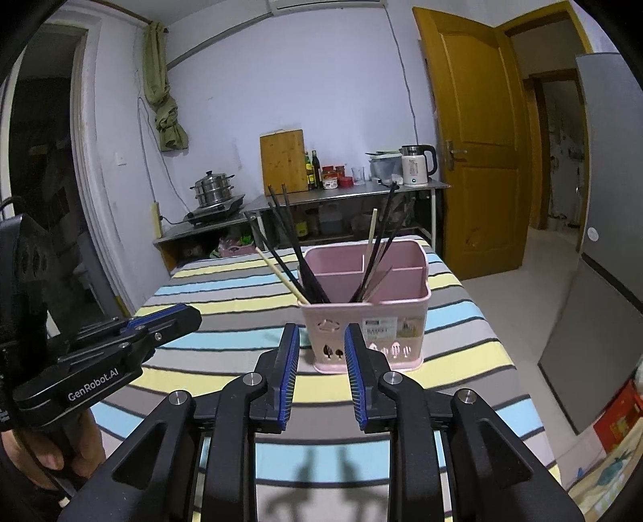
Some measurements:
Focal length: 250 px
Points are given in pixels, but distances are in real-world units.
Pixel (347, 189) and pixel (220, 103) sit about 3.8 feet from each other.
Pixel (324, 324) and pixel (304, 190) sit about 4.8 feet from each other.
Pixel (402, 151) and pixel (182, 105) sit about 5.4 feet from each other.
The depth of pixel (220, 103) is 4.7 feet.
For pixel (304, 190) versus pixel (402, 151), closer to the camera is pixel (402, 151).
Seen from the camera, pixel (347, 189) lies at a depth of 4.7 feet.
Comparing how far pixel (331, 204) and pixel (324, 324) are from the camera, the farther is pixel (331, 204).
In camera coordinates, pixel (182, 105) has a depth of 4.5 feet.
